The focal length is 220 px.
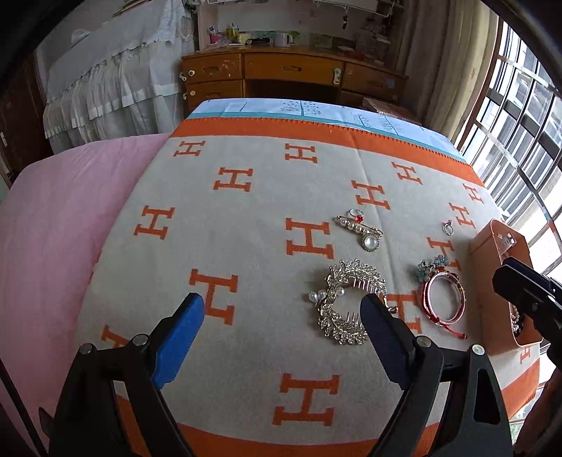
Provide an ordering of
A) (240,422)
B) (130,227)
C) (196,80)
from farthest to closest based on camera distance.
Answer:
(196,80), (130,227), (240,422)

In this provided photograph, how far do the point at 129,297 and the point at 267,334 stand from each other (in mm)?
139

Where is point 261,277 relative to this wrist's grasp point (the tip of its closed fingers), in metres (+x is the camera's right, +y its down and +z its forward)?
(-0.016, 0.000, 0.059)

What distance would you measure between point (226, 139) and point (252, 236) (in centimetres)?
19.7

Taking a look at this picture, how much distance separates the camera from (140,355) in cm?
6.0

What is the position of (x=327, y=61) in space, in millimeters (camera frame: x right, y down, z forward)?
(230, -851, 764)

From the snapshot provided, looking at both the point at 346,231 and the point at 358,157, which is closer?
the point at 346,231

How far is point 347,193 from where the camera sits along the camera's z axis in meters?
0.254

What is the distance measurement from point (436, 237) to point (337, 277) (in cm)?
15.9

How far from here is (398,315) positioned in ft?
0.555

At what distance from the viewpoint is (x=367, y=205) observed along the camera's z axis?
24.4cm

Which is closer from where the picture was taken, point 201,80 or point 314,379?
point 314,379

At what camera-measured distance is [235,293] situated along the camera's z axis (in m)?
0.179

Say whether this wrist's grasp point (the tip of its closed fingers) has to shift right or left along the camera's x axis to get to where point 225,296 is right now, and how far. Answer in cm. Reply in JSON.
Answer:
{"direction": "left", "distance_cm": 4.6}

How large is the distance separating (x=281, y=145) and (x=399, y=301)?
0.267 meters

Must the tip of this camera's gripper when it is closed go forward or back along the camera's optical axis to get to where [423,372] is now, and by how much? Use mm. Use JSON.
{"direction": "back", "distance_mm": 79}

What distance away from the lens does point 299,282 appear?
18.7cm

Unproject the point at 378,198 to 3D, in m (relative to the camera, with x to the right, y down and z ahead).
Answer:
(0.126, -0.051, 0.254)

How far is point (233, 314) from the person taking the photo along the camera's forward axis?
0.169 meters

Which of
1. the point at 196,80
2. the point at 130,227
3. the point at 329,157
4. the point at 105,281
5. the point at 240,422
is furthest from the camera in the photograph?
the point at 196,80

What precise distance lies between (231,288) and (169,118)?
1273 millimetres

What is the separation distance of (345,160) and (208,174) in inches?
7.73

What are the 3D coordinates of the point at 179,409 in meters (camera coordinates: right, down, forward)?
(-0.080, 0.137, 0.118)

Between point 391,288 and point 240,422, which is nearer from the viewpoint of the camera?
point 240,422

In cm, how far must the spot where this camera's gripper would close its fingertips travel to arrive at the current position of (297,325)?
5.3

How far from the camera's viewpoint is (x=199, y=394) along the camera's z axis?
128 mm

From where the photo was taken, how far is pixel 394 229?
8.93 inches
